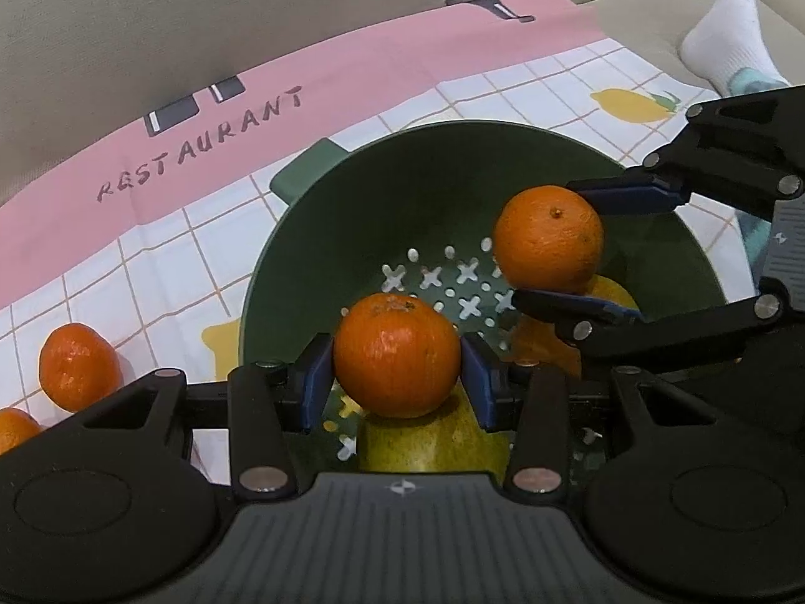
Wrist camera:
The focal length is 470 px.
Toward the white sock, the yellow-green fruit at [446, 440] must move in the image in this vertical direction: up.
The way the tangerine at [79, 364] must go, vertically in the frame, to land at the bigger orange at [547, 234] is up.
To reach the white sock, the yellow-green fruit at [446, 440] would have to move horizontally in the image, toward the right.
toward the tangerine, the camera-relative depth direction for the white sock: closer
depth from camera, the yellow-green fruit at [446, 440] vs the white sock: closer
